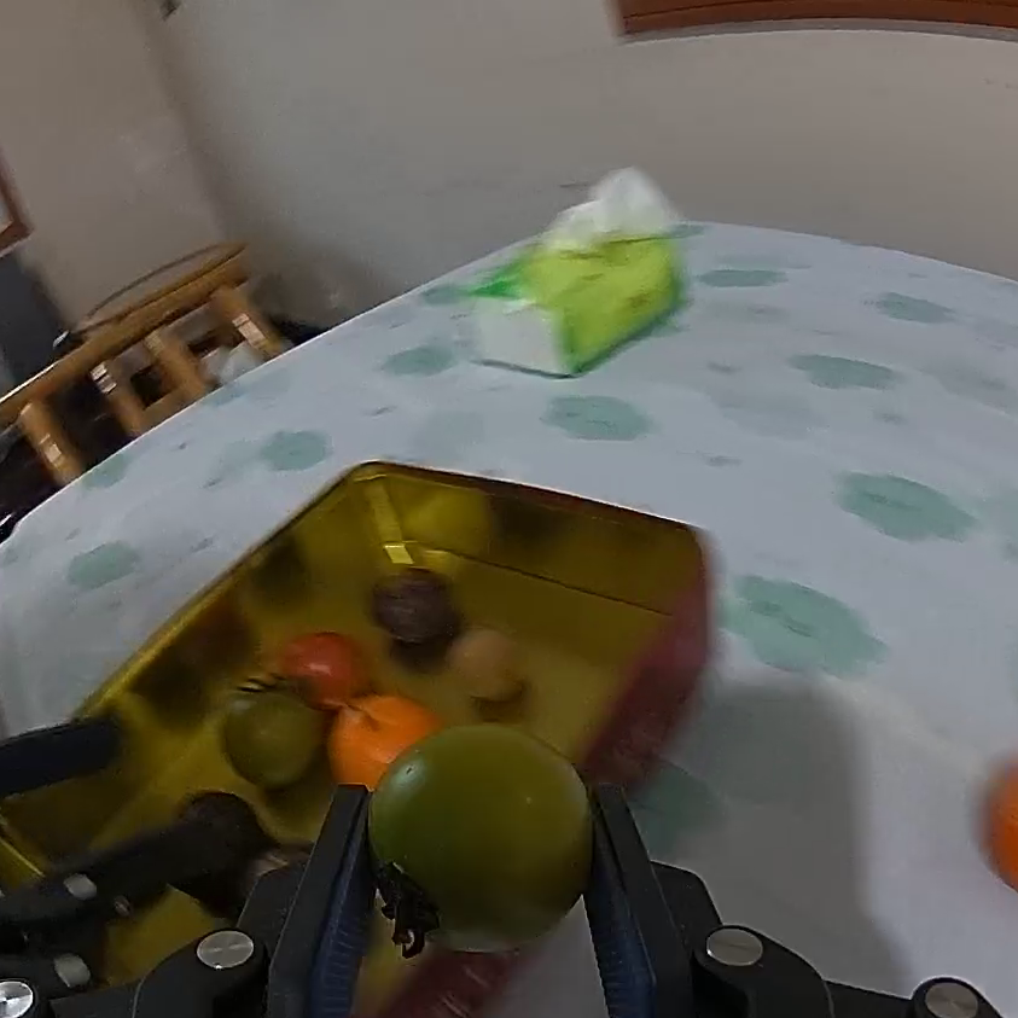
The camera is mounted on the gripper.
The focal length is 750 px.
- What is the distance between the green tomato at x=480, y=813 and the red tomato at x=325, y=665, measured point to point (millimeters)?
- I'd say 183 millimeters.
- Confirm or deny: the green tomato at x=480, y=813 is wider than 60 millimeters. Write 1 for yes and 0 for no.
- 0
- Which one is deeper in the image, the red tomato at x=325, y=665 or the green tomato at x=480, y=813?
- I think the red tomato.
